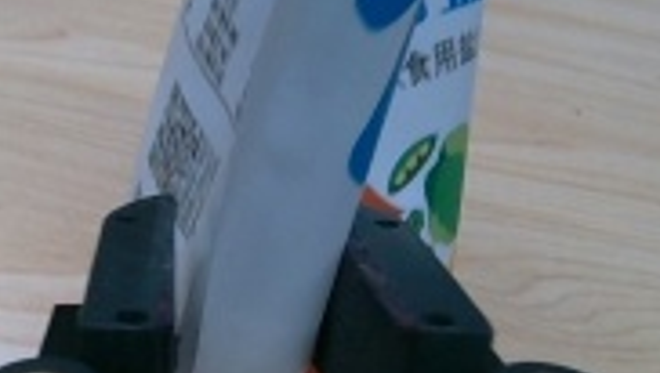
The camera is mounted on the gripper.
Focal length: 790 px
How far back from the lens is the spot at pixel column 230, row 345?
3.4 inches

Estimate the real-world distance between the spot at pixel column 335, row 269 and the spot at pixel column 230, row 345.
0.6 inches

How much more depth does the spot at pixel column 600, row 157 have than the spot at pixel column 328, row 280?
7.5 inches

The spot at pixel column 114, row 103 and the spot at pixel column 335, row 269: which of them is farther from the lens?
The spot at pixel column 114, row 103

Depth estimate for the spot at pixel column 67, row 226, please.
8.0 inches

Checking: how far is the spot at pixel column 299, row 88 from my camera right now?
3.0 inches

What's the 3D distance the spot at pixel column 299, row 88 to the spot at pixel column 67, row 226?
5.7 inches

